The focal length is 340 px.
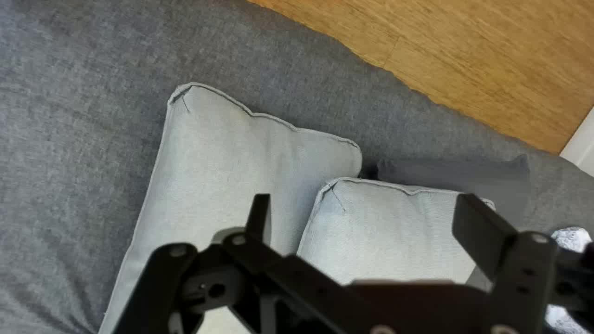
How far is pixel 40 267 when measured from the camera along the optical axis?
0.711 meters

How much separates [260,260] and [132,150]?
0.598 metres

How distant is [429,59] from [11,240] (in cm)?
127.8

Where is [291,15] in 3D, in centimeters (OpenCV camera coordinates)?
(-2.5, -48.4, 106.8)

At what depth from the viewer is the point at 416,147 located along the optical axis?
817 millimetres

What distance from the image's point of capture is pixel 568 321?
83.8cm

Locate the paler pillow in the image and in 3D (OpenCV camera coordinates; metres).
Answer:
(204, 167), at (-0.139, -0.003, 0.500)

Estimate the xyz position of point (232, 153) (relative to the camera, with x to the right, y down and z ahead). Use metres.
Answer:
(-0.100, -0.024, 0.509)

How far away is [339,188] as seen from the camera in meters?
0.489

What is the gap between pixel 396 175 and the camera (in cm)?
71.0

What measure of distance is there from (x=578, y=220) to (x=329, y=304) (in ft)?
3.735

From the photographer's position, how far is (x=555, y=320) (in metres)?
0.860

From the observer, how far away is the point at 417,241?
523 millimetres

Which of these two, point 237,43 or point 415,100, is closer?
point 237,43

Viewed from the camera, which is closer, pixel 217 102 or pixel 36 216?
pixel 217 102

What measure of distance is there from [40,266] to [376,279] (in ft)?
2.256

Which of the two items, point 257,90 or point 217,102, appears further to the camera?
point 257,90

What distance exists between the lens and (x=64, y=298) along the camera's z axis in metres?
0.743
